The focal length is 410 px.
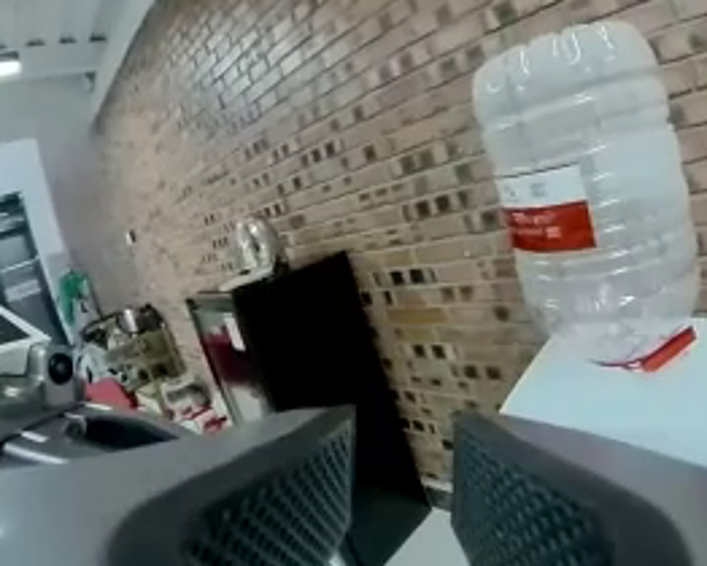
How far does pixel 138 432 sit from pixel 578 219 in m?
0.443

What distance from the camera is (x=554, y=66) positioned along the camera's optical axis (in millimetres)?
361

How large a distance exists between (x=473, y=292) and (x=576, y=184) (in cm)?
63.7

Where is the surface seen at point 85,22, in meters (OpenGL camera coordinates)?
(-1.958, 1.736, -2.288)

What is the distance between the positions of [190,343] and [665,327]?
2.889 metres

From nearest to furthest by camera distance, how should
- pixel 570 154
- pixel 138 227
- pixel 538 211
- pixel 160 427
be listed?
pixel 160 427 < pixel 570 154 < pixel 538 211 < pixel 138 227

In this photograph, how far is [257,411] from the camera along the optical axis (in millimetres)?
1197

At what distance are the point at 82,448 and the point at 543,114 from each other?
0.474 meters

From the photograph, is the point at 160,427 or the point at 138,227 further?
the point at 138,227

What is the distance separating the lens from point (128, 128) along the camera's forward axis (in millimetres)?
2425

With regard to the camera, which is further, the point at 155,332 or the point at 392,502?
the point at 155,332

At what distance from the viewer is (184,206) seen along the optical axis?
211.0 cm

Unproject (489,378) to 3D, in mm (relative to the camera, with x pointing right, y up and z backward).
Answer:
(367, -270, -1087)

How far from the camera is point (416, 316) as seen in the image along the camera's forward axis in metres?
1.193

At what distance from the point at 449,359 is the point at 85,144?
4014 millimetres

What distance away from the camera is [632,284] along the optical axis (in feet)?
1.341

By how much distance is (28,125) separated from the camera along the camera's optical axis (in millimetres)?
2746

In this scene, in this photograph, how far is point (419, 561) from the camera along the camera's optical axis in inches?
49.53

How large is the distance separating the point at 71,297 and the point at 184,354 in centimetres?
363.3

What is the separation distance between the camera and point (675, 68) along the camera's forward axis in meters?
0.513

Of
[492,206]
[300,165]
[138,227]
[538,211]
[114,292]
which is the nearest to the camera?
[538,211]

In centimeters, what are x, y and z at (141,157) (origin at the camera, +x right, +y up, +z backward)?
(-134.9, 74.8, -238.0)

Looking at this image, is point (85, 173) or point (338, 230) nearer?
point (338, 230)
